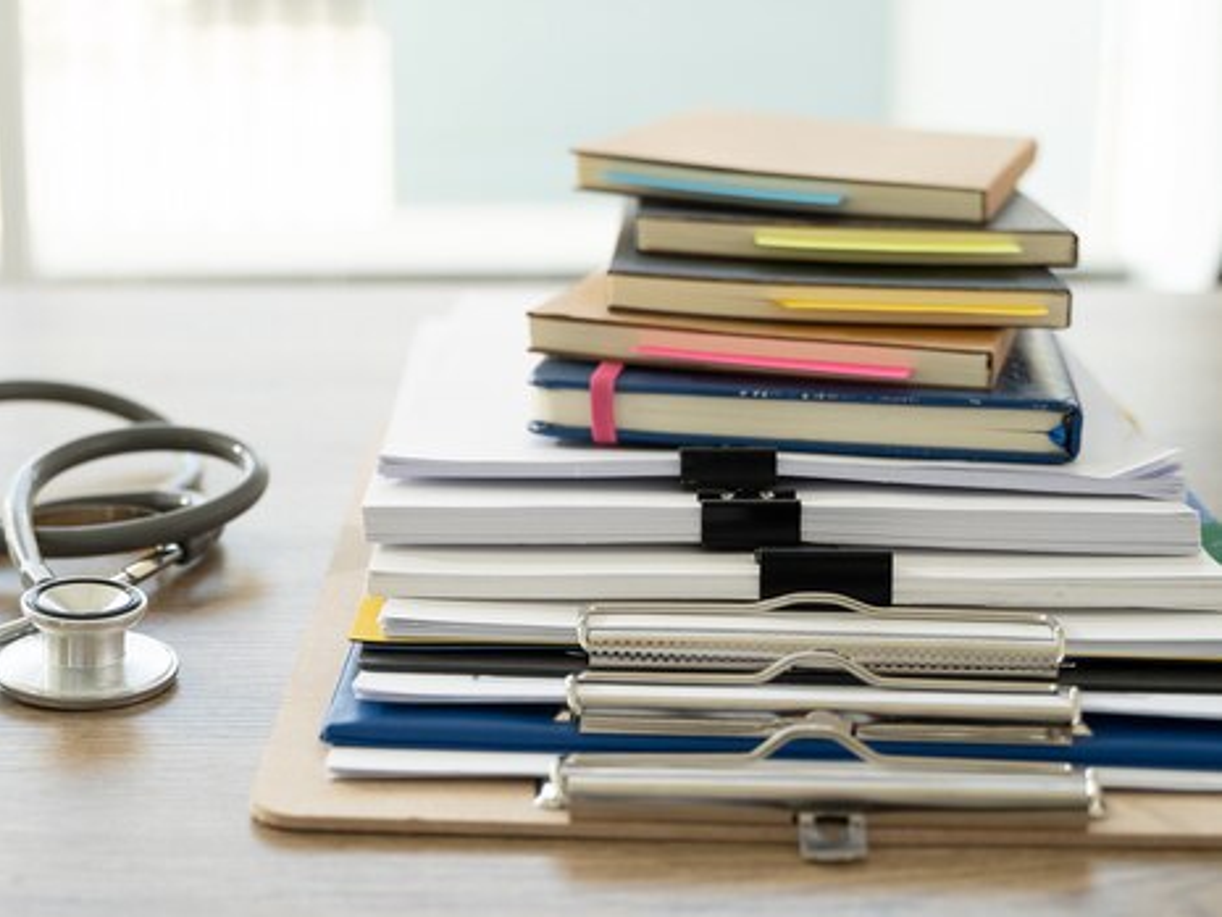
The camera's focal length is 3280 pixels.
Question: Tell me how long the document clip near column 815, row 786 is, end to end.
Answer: Around 12.9 cm.

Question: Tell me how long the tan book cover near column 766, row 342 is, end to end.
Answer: Around 12.4 cm.

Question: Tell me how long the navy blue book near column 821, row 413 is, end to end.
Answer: Around 14.2 cm.

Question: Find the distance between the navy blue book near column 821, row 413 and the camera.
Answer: Around 85.1 cm.

